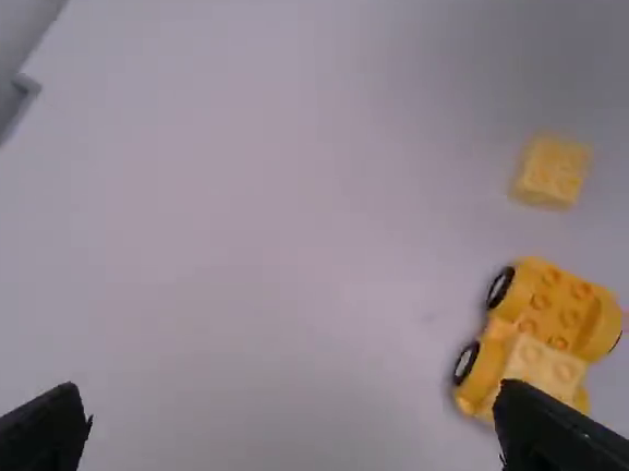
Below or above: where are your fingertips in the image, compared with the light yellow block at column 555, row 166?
below
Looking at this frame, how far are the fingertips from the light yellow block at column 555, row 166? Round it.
10 inches
